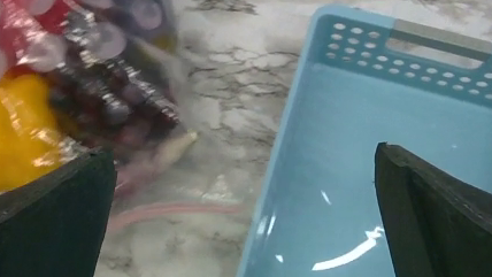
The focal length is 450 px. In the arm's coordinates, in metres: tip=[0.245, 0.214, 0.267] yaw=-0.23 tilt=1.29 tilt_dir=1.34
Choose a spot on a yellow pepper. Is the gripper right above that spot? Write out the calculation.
Yellow pepper: at (12, 136)
Where the gripper would land: (259, 231)
Error right in the picture ≈ -0.166 m
Error up in the picture ≈ 0.058 m
Picture right, in the arm's axes = (cos(yaw), sin(yaw)) = (cos(-0.23), sin(-0.23)) = (0.974, -0.228)
Picture up, in the arm's axes = (-sin(yaw), cos(yaw)) = (0.228, 0.974)
Move = error right * picture right + error up * picture up = -0.166 * (0.974, -0.228) + 0.058 * (0.228, 0.974) = (-0.148, 0.094) m
Goal = tip + move = (0.245, 0.214) + (-0.148, 0.094) = (0.097, 0.308) m
Distance to move = sqrt((-0.148)^2 + 0.094^2) = 0.175 m
Lined up (within 0.02 m)? 0.175 >= 0.02, so no
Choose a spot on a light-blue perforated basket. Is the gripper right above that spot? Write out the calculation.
Light-blue perforated basket: at (484, 109)
Where the gripper would land: (259, 231)
Error right in the picture ≈ 0.210 m
Error up in the picture ≈ 0.118 m
Picture right, in the arm's axes = (cos(yaw), sin(yaw)) = (cos(-0.23), sin(-0.23)) = (0.974, -0.228)
Picture up, in the arm's axes = (-sin(yaw), cos(yaw)) = (0.228, 0.974)
Move = error right * picture right + error up * picture up = 0.210 * (0.974, -0.228) + 0.118 * (0.228, 0.974) = (0.231, 0.067) m
Goal = tip + move = (0.245, 0.214) + (0.231, 0.067) = (0.476, 0.281) m
Distance to move = sqrt(0.231^2 + 0.067^2) = 0.241 m
Lined up (within 0.02 m)? 0.241 >= 0.02, so no
